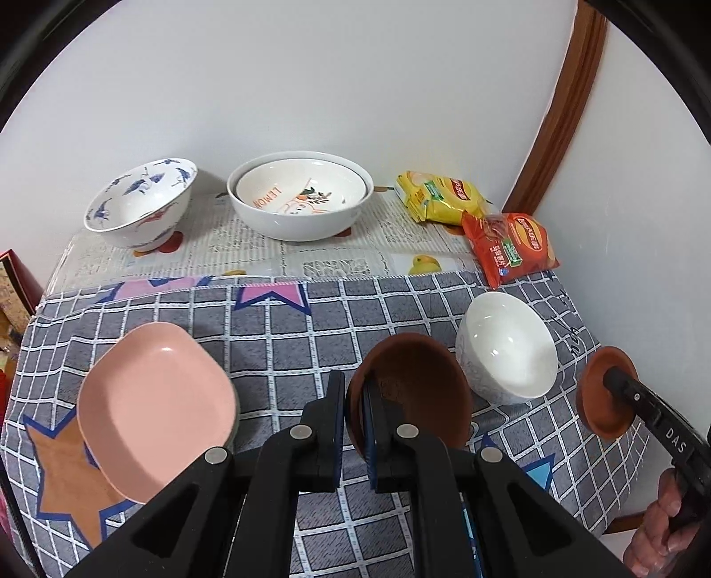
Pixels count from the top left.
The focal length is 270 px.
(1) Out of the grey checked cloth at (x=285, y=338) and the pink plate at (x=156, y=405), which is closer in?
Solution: the pink plate
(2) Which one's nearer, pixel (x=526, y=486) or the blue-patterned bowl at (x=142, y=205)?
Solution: pixel (x=526, y=486)
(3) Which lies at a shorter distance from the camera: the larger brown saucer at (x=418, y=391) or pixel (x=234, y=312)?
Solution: the larger brown saucer at (x=418, y=391)
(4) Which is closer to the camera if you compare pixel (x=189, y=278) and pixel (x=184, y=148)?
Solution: pixel (x=189, y=278)
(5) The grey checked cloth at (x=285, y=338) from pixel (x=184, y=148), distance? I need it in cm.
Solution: 35.2 cm
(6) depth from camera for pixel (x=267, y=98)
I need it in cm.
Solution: 30.6 cm
